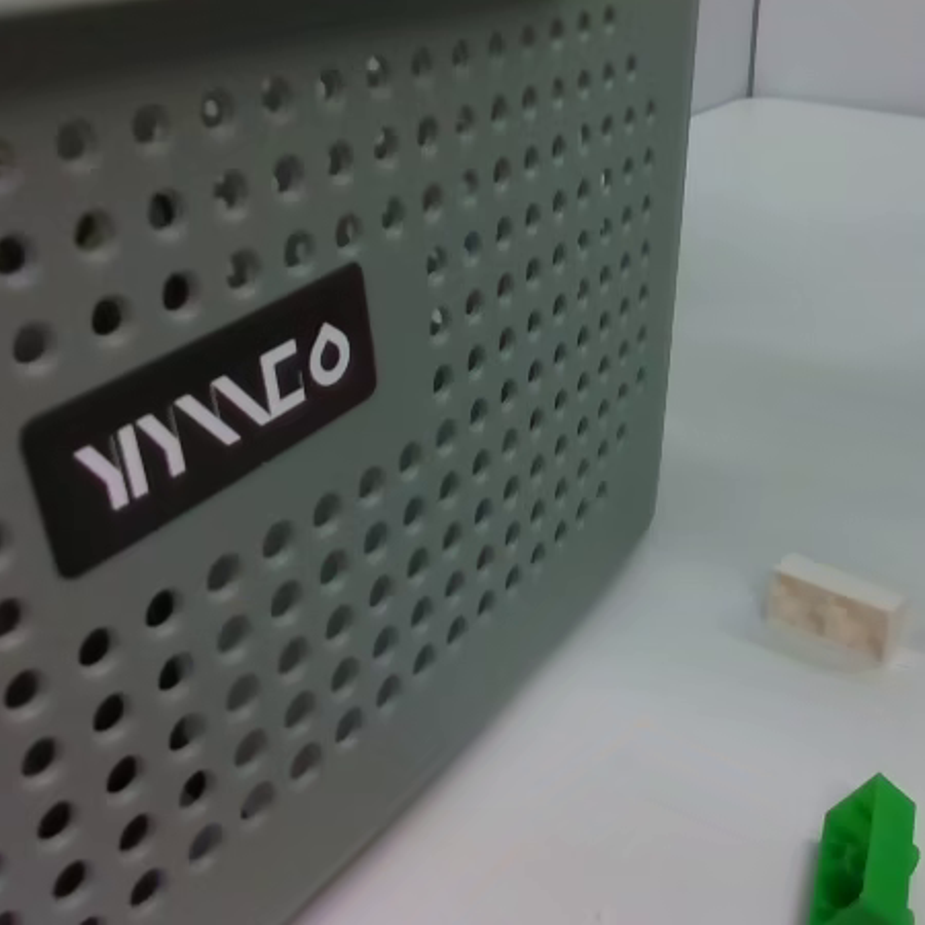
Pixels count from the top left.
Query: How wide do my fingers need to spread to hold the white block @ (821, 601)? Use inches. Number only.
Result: 0.7
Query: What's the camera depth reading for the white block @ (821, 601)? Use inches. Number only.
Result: 11.7
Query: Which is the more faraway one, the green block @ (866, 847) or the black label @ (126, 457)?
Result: green block
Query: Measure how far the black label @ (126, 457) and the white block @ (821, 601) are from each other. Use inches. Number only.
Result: 7.2
